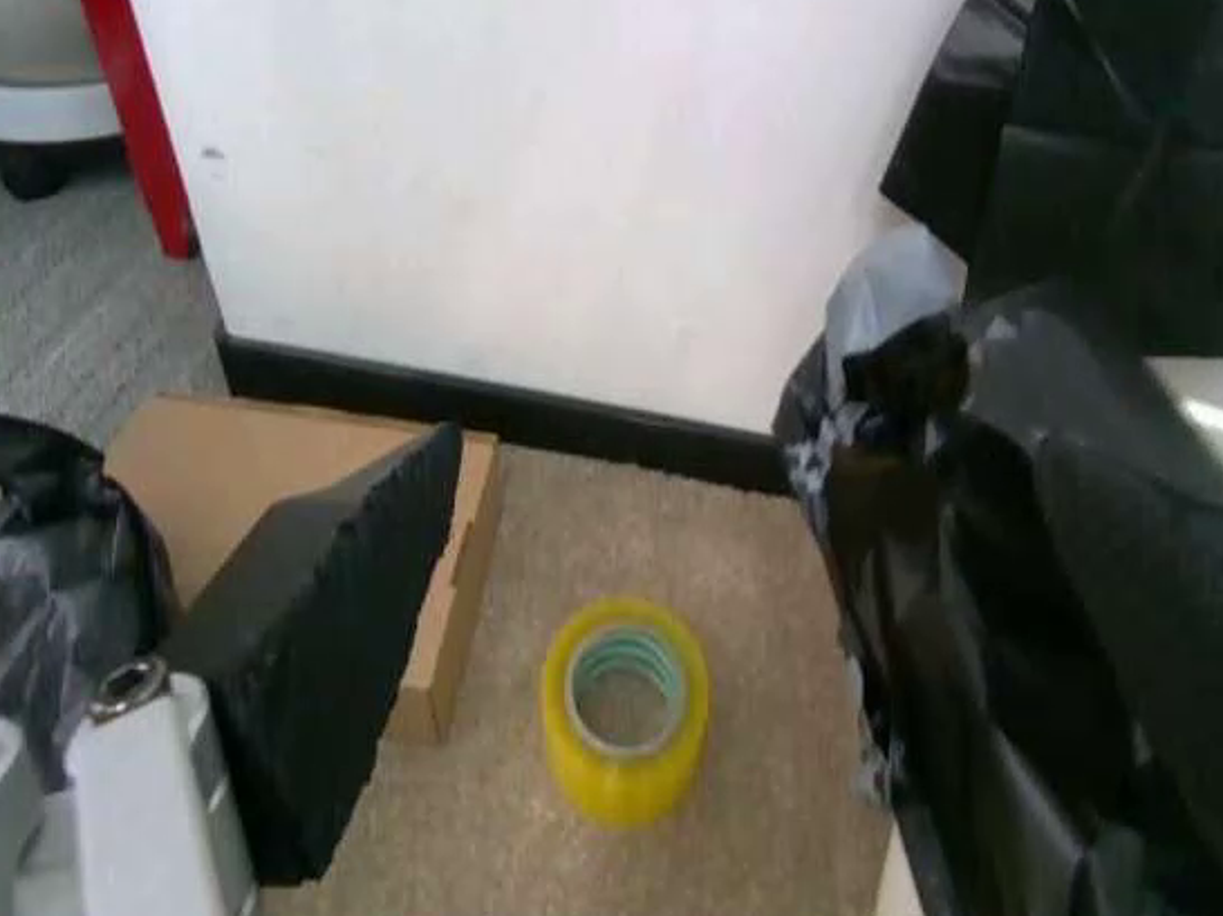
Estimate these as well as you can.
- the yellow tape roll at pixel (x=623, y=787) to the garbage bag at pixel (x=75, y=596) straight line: 34.0 cm.
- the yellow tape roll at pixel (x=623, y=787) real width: 11.8 cm.
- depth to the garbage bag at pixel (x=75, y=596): 41.5 cm.
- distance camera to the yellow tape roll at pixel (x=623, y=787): 49.7 cm.
